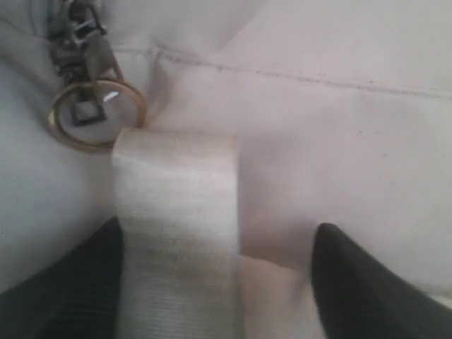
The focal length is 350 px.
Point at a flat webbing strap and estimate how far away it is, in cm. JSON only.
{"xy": [177, 212], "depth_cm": 10.7}
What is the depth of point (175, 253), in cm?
10.8
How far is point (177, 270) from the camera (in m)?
0.108
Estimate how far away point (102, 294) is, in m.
0.094
